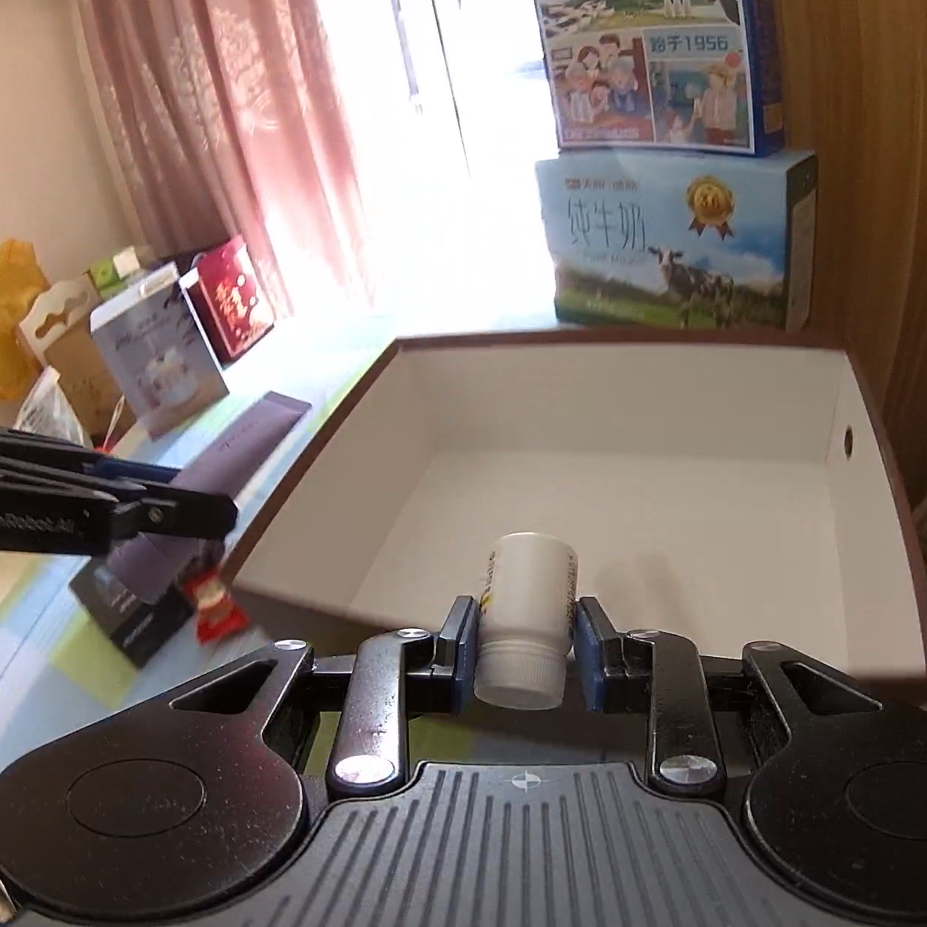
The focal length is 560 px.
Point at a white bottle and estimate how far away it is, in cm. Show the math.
Position in the image: (528, 601)
Opposite edges: (518, 709), (533, 532)
Span in the image = √((533 − 518)² + (709 − 532)²) = 178 px
Actual span ≈ 4.5 cm
Depth = focal length × actual span ÷ span in the image = 560 × 4.5 ÷ 178 = 14.2 cm
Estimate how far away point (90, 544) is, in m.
0.12
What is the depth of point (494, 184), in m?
1.59
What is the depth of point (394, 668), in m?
0.08
